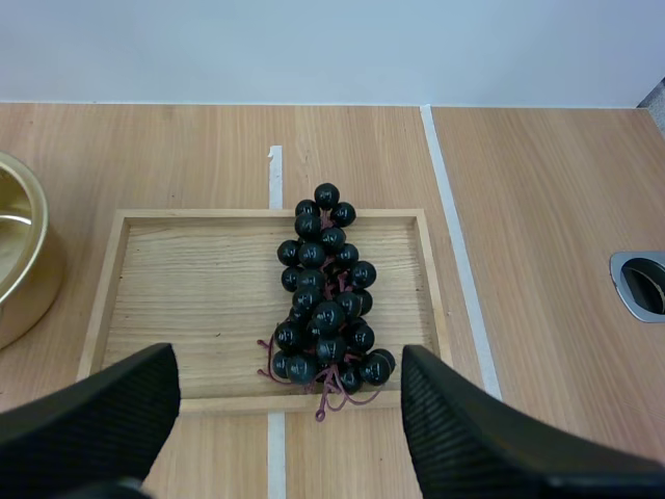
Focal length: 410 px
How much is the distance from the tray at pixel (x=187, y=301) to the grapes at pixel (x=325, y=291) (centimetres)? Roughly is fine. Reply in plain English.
It comes to 11 cm.
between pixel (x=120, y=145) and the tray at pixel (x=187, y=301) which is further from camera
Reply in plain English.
That's pixel (x=120, y=145).
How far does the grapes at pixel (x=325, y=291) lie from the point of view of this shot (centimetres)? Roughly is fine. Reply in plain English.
Close to 30 cm.
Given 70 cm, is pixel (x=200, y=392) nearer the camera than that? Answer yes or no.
yes
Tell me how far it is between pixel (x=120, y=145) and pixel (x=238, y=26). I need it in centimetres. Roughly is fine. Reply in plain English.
That's roughly 16 cm.
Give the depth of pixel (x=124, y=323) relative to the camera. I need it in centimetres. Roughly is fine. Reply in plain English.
It's 31 cm away.
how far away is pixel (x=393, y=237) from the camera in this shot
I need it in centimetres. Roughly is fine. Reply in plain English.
It's about 36 cm away.
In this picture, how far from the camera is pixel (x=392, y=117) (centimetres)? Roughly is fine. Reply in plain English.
About 44 cm from the camera.
